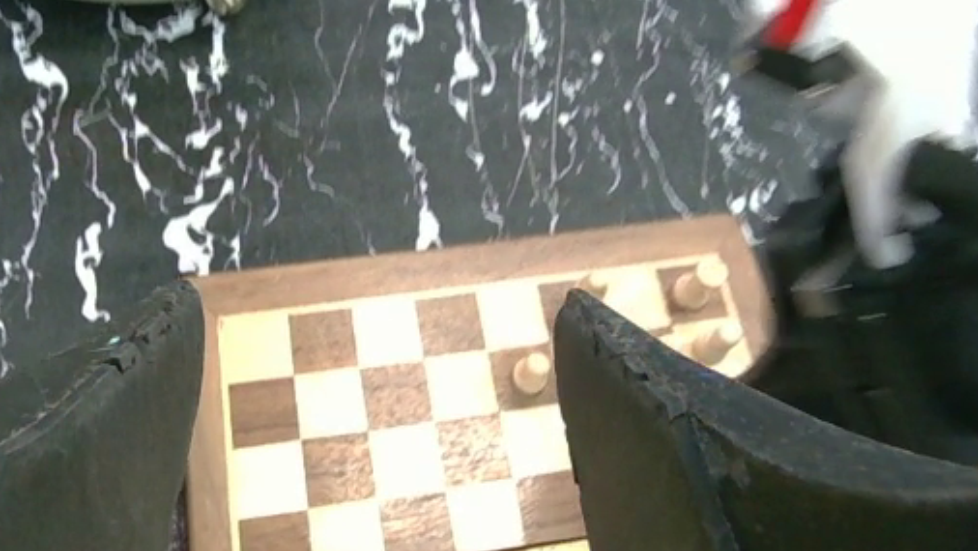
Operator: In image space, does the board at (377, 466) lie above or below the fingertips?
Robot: below
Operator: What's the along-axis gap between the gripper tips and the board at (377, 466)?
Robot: 6.7 centimeters
